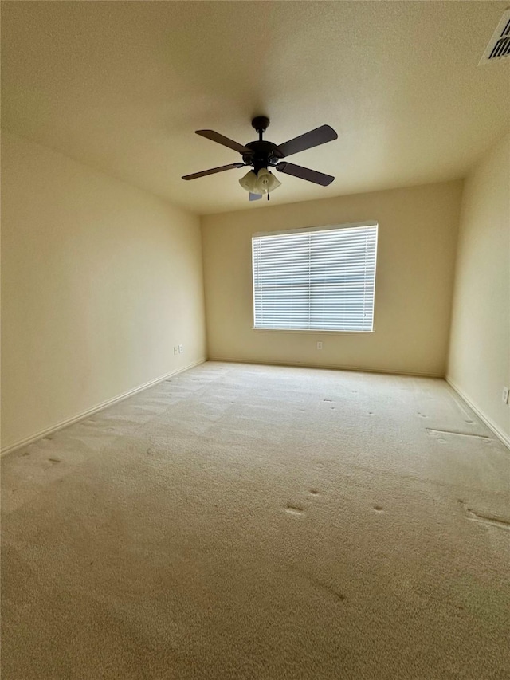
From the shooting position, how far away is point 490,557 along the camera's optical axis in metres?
1.23

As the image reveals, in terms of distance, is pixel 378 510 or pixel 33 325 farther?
pixel 33 325

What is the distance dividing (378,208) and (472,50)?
2.24 metres

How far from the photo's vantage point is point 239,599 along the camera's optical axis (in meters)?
1.08

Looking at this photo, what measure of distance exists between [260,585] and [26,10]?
106 inches

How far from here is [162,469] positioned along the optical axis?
6.19ft

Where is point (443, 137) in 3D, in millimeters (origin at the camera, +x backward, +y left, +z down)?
(-2297, -1590, -1708)

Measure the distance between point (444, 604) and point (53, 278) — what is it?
3.26m

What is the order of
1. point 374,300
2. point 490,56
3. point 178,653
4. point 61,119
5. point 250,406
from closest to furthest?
point 178,653 → point 490,56 → point 61,119 → point 250,406 → point 374,300

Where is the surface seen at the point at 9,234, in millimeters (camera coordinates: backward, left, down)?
(-2082, 1880, -805)

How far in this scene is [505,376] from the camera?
2.18m

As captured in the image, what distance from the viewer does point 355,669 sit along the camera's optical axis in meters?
0.87

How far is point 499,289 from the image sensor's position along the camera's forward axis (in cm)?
232

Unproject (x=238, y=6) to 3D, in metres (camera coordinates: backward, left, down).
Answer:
(-1.21, 0.07, -1.48)

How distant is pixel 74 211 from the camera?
8.41ft

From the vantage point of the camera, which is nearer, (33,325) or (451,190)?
(33,325)

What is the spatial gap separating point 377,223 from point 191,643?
4.19 m

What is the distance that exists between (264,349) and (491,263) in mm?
3004

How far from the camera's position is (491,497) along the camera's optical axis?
157cm

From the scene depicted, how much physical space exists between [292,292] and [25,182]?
3248 mm

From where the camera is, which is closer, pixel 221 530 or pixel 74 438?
pixel 221 530

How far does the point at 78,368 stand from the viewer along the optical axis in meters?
2.67

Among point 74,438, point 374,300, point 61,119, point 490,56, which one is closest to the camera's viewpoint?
point 490,56
